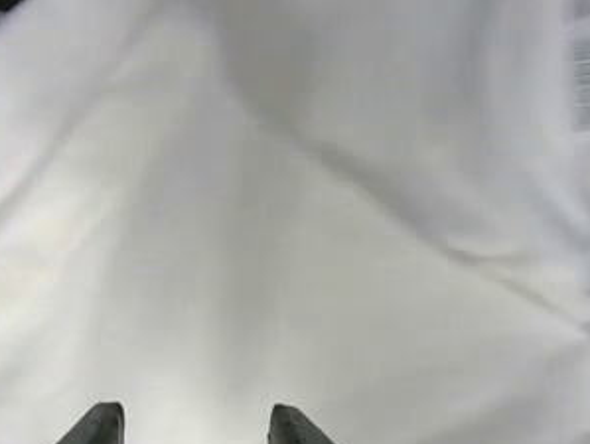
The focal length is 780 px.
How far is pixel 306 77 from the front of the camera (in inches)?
7.91

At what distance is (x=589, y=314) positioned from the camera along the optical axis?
21.4cm

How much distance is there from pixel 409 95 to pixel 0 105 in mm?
108

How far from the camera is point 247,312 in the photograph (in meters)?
0.223

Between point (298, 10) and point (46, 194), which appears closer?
point (298, 10)

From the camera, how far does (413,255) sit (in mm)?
214

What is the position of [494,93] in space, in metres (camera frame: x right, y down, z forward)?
(0.047, -0.030, 0.198)

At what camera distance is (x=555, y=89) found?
197 millimetres

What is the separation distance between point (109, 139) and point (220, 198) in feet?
0.111

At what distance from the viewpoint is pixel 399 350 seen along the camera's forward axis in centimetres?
22.3

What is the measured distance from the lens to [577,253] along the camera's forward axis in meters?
0.209

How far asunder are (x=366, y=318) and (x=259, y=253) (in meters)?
0.035

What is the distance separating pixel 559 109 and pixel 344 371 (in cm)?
9.0

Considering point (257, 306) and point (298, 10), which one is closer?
point (298, 10)

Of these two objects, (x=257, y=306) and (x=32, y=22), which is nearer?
(x=32, y=22)

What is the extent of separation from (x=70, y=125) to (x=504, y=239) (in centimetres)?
11.9

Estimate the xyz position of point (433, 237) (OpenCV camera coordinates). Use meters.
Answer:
(0.036, 0.005, 0.211)

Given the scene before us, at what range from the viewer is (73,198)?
21.6 centimetres

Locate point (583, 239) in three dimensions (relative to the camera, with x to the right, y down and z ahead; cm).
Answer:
(7.3, 0.5, 20.8)

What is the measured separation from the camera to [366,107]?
0.202m

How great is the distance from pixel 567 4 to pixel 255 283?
102mm
